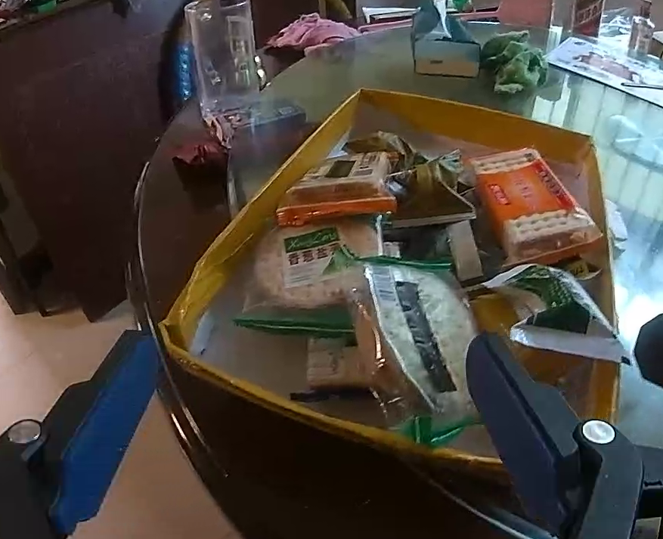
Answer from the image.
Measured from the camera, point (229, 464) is 24 cm away.
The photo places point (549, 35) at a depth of 72 cm.
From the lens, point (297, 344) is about 24 cm away.
